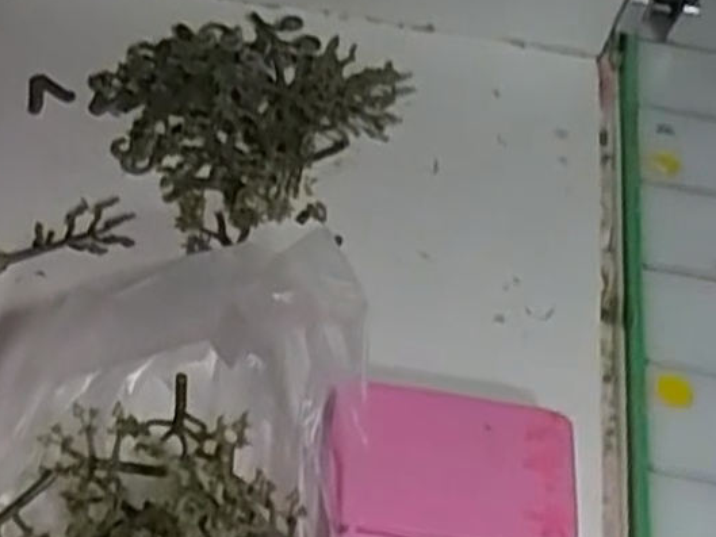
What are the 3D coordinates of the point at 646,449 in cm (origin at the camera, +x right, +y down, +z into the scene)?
(8.8, 5.6, 33.5)

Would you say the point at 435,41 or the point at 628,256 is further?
the point at 435,41

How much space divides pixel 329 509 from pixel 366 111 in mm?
163

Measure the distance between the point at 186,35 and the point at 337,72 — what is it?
6.4cm

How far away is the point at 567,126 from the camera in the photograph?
0.41 m

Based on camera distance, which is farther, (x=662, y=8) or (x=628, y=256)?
(x=662, y=8)

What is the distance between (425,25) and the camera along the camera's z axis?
43.6 cm

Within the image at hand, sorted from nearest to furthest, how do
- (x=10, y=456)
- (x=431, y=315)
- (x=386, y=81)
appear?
(x=10, y=456) < (x=431, y=315) < (x=386, y=81)

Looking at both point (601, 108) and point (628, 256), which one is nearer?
point (628, 256)

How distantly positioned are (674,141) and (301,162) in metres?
0.14

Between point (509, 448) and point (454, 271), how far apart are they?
0.08m

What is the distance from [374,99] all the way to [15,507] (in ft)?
0.65

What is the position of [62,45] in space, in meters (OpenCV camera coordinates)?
(-0.122, -0.093, 0.421)

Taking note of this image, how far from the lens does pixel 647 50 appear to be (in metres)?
0.43

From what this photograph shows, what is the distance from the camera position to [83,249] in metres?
0.35

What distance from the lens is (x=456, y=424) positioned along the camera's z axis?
1.029ft

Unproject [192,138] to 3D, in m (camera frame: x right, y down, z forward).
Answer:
(-0.061, -0.048, 0.380)

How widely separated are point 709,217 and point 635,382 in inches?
3.01

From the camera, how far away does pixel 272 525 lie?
27.8cm

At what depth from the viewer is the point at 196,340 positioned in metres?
0.31

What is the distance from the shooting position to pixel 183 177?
37.2cm

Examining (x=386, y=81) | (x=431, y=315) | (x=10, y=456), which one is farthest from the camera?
(x=386, y=81)

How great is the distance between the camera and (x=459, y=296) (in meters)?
0.37
